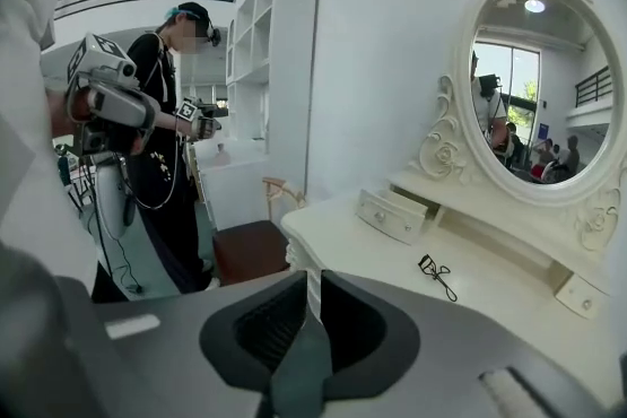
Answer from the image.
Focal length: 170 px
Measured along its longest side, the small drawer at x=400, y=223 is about 17 centimeters.
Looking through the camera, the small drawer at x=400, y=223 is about 36 centimeters away.
